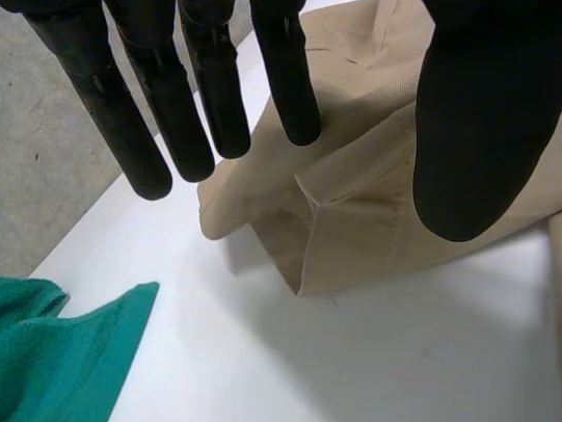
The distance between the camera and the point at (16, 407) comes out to 29 cm.
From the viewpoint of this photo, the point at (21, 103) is 54 cm away.
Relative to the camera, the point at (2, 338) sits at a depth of 30 cm.
